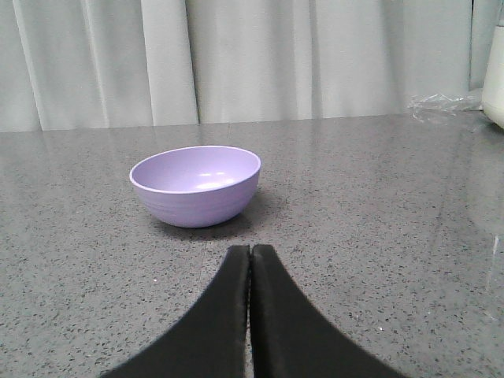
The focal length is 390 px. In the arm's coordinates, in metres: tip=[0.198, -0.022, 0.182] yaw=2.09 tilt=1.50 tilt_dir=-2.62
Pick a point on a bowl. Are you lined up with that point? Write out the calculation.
Bowl: at (186, 197)
Going straight down, the gripper lands: below the image
Offset right in the image: about -0.062 m
Offset up in the image: about 0.207 m
Image right, in the arm's axes = (cos(yaw), sin(yaw)) = (cos(2.09), sin(2.09)) = (-0.496, 0.868)
Image up, in the arm's axes = (-sin(yaw), cos(yaw)) = (-0.868, -0.496)
Move = offset right * image right + offset up * image up = -0.062 * (-0.496, 0.868) + 0.207 * (-0.868, -0.496) = (-0.149, -0.156) m
Target = tip + move = (0.198, -0.022) + (-0.149, -0.156) = (0.049, -0.178) m
Distance to move = sqrt((-0.149)^2 + (-0.156)^2) = 0.216 m
Lined up (within 0.02 m)? 0.216 >= 0.02, so no
